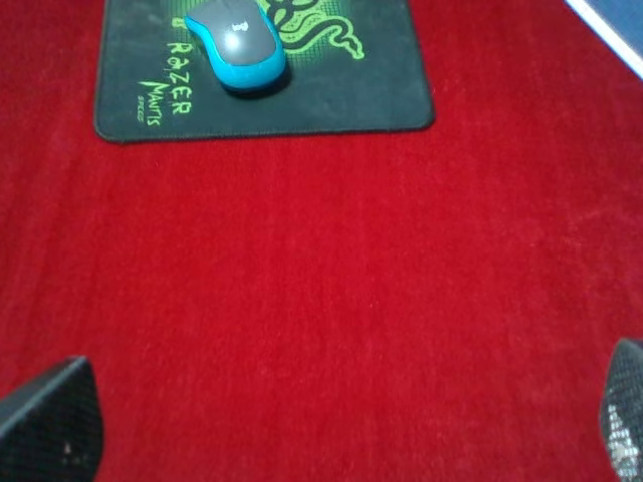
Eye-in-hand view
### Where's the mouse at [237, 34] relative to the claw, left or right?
left

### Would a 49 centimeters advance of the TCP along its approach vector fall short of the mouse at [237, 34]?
no

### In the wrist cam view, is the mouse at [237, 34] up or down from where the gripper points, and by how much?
4.3 centimeters up

